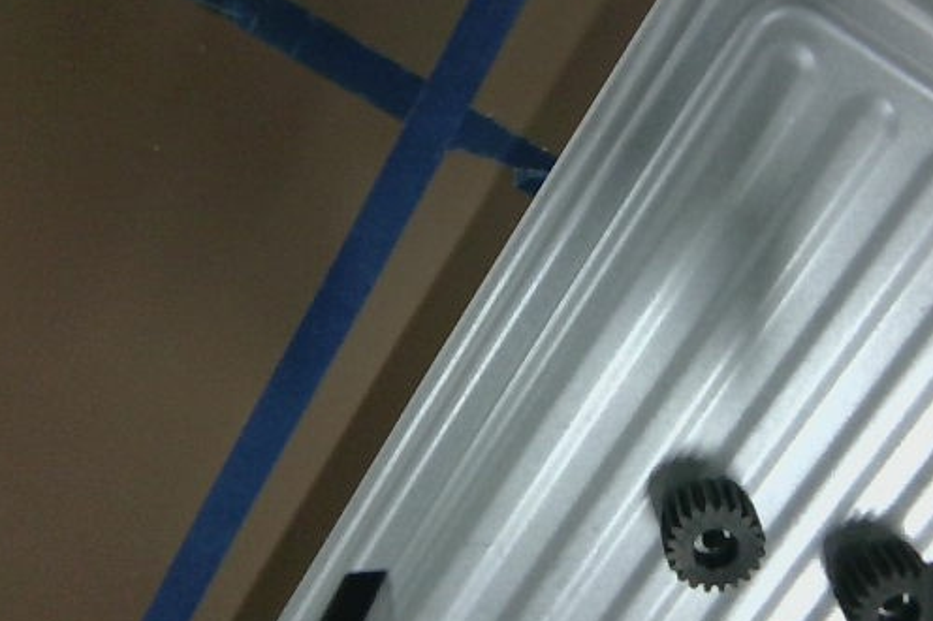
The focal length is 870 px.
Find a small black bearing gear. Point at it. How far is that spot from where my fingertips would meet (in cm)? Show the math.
Where the fingertips would meet: pixel (653, 586), depth ≈ 16.0 cm
Small black bearing gear: pixel (711, 535), depth ≈ 18.9 cm
Forward = object depth - fingertip depth = 18.9 - 16.0 = 2.9 cm
Right of the fingertips ≈ 1.5 cm
Down from the fingertips ≈ -0.1 cm
Distance = sqrt(forward^2 + right^2 + down^2) = sqrt(2.9^2 + 1.5^2 + (-0.1)^2) = 3.3 cm
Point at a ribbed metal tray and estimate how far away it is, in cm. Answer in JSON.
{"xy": [851, 251], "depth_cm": 18.2}
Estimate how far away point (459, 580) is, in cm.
19.9
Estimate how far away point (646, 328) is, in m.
0.19
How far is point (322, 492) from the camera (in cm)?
19.6
